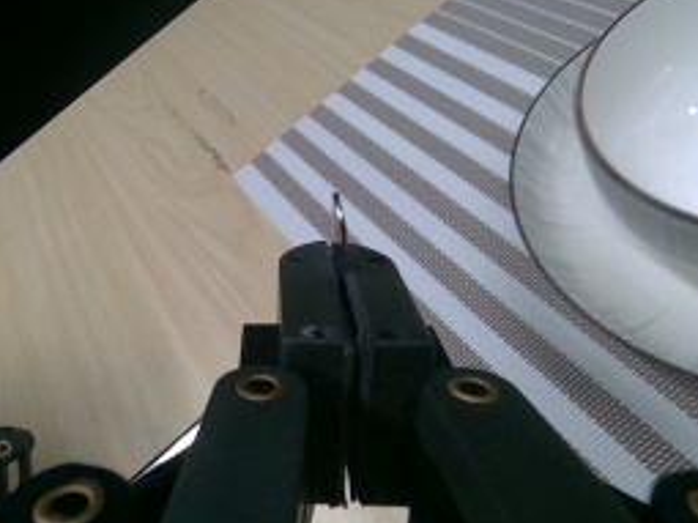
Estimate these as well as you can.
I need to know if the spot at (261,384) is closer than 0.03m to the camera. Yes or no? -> no
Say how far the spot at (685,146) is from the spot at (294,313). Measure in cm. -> 19.0cm
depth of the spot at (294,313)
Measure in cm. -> 8.5cm
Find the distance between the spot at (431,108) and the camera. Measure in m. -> 0.328m
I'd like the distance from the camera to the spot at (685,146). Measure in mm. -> 221mm
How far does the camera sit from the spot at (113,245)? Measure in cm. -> 36.2cm
